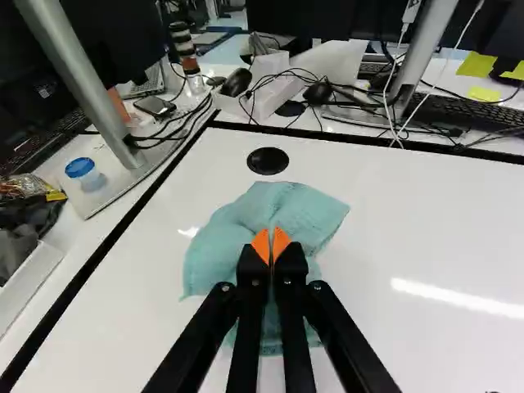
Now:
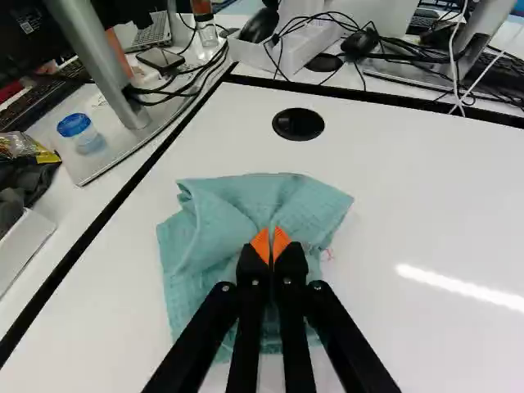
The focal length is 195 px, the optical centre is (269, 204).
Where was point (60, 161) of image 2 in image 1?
[67, 198]
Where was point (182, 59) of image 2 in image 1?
[173, 106]
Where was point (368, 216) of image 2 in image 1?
hidden
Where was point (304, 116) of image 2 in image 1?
[272, 154]
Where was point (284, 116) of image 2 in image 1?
[256, 155]
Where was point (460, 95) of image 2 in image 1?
[397, 131]
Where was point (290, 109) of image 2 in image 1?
[261, 148]
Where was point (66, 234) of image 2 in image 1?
[73, 261]
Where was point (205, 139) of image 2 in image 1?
[192, 176]
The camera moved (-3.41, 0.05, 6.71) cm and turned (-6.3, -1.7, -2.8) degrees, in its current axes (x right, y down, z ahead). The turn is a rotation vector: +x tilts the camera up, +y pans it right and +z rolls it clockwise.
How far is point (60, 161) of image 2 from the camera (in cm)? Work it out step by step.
Same point in image 1: (67, 198)
Lens distortion: too large to triangulate
Depth ≈ 35.9 cm
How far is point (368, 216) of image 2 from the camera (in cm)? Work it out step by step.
Same point in image 1: hidden, so can't triangulate
Depth ≈ 23.2 cm
